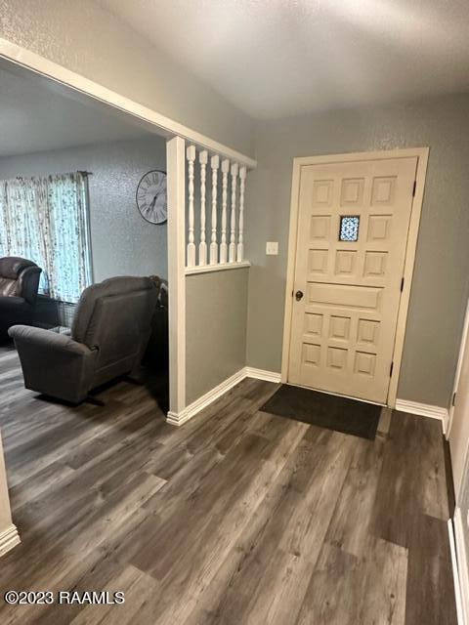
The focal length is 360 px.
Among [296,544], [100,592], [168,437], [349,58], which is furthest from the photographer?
[168,437]

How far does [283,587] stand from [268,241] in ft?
8.26

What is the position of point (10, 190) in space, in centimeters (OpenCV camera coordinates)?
(-307, -167, 487)

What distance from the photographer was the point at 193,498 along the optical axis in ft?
6.23

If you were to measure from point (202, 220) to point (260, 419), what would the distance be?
5.20ft

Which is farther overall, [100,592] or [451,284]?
[451,284]

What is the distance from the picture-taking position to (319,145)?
9.58 ft

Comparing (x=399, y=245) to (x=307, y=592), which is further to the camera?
(x=399, y=245)

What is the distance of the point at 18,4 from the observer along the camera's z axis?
133 centimetres

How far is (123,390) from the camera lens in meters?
3.18

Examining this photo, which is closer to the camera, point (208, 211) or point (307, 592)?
point (307, 592)

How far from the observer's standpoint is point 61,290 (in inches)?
188

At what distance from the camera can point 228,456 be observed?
2270mm

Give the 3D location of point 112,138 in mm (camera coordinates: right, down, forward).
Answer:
(-1350, -1936, 3941)

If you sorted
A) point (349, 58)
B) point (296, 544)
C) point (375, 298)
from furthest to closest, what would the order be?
1. point (375, 298)
2. point (349, 58)
3. point (296, 544)

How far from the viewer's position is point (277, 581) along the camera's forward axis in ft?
4.80

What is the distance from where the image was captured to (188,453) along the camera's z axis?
89.9 inches

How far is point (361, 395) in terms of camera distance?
3.10m

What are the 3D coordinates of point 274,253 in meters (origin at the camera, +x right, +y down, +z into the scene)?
(0.36, -0.54, 3.23)

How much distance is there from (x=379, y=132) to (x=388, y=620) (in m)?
2.92

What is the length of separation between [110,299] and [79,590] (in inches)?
68.5

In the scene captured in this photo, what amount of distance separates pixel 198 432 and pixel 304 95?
254 centimetres

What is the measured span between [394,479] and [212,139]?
2.55m
